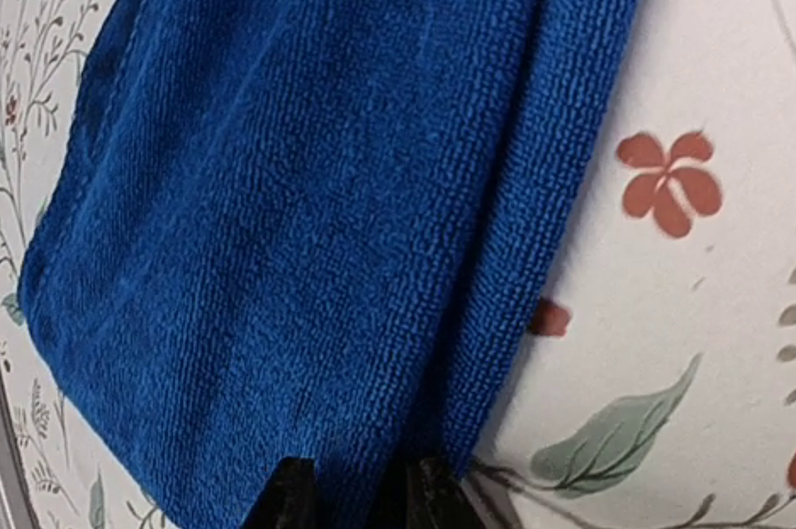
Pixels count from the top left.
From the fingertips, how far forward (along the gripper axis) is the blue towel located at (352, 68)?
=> 4.0 centimetres.
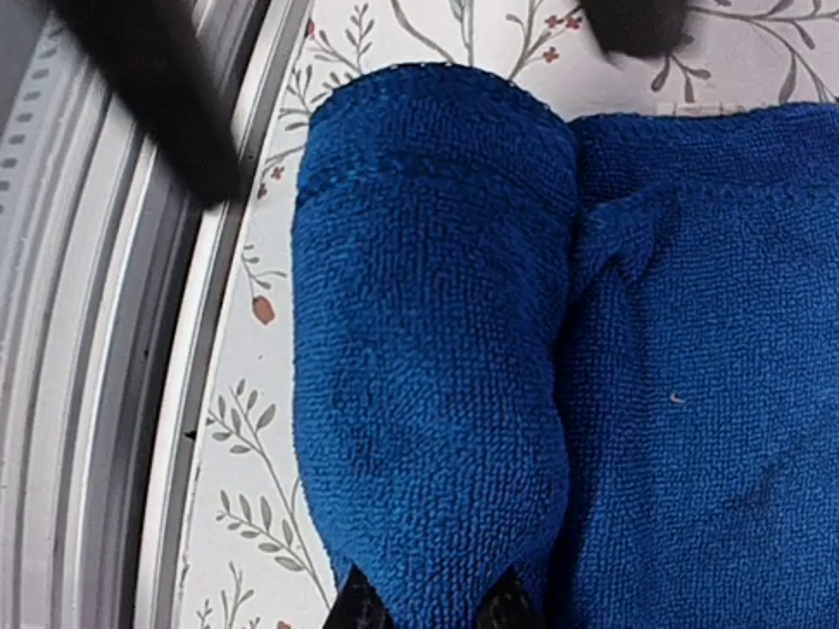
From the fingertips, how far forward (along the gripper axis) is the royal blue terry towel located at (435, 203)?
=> 2.4 centimetres.
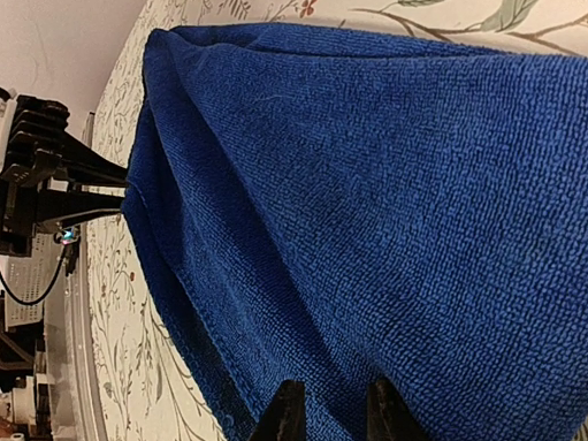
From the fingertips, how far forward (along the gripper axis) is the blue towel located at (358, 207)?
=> 3.3 centimetres.
